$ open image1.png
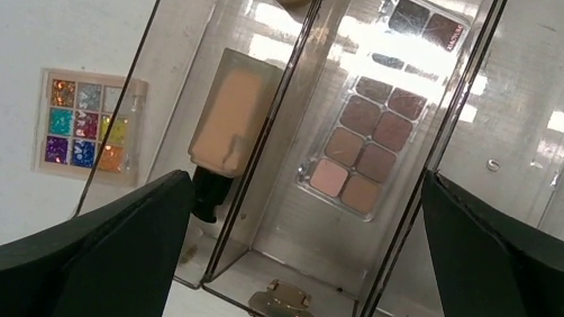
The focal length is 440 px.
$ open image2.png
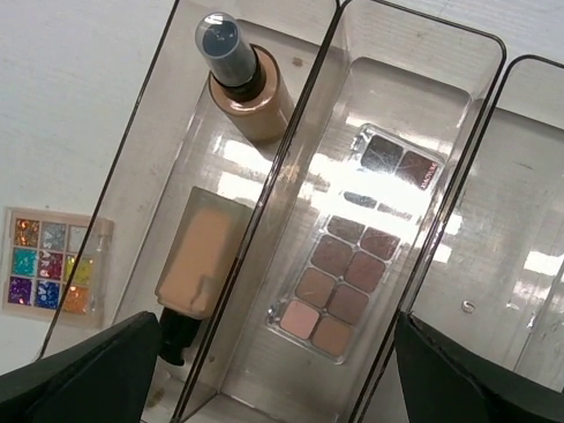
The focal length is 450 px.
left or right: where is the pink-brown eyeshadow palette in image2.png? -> right
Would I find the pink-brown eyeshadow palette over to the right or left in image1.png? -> right
